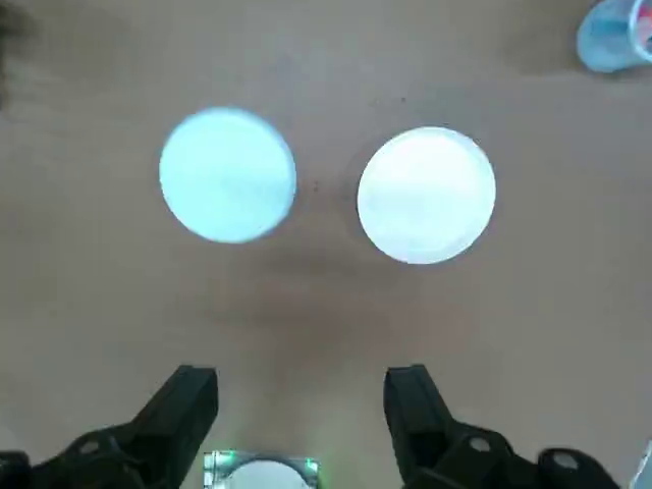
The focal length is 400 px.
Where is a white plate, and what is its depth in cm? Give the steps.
Location: (427, 195)
Edge pixels: (376, 245), (477, 144)
Size in pixels = sqrt((477 - 376)**2 + (245 - 144)**2) = 143 px
Actual size ~ 18.4 cm
Depth = focal length * actual size / size in pixels = 400 * 18.4 / 143 = 51.5 cm
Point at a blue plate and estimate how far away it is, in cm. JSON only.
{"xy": [226, 176], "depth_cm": 50.8}
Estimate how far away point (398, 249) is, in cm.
55.1
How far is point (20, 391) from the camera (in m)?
0.634
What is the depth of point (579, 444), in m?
0.687
